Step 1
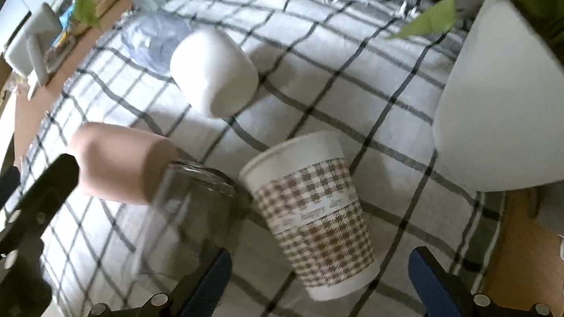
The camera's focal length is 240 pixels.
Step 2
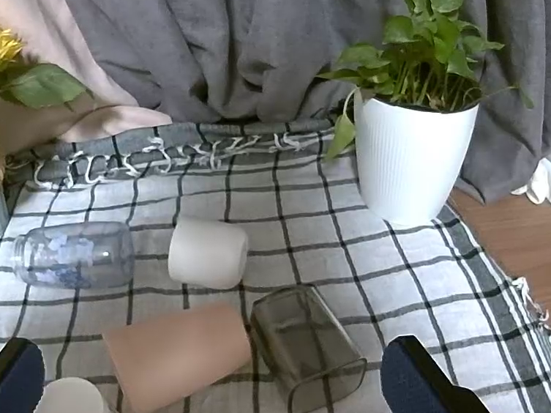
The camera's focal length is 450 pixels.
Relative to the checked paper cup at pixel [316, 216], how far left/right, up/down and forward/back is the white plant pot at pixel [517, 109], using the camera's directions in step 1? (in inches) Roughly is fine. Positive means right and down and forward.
4, -2, -1
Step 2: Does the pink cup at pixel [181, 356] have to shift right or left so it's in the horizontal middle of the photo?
right
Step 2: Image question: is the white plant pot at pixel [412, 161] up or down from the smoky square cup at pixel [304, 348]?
up
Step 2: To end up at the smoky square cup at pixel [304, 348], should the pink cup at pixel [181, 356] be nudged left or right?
right
